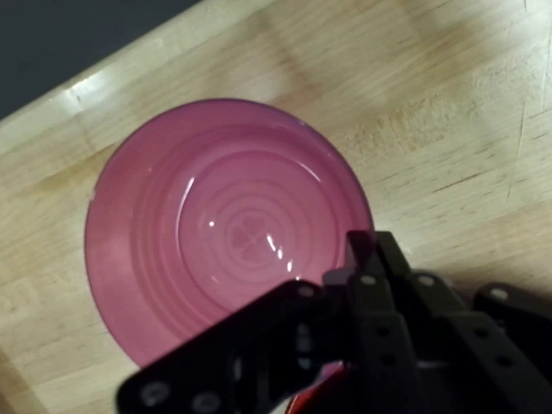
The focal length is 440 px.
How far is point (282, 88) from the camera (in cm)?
24.0
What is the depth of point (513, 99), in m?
0.223
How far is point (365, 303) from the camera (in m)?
0.111
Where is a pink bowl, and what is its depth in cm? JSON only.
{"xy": [227, 207], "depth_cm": 19.3}
